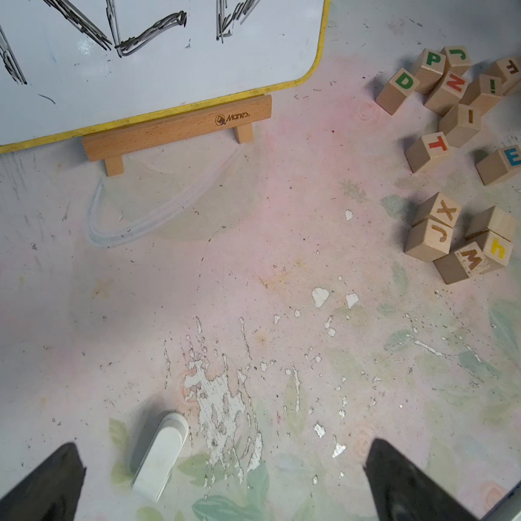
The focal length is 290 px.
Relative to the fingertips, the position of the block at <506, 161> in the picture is higher.
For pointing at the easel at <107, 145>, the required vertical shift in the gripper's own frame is up.
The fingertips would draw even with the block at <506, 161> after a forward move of 29.2 centimetres.
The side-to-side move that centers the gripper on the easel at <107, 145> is 11.0 centimetres left.
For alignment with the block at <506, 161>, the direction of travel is right.
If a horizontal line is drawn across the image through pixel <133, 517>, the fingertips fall above it.
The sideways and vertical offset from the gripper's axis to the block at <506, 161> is 32.4 centimetres right and 5.0 centimetres up.
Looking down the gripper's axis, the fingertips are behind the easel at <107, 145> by 23.8 centimetres.
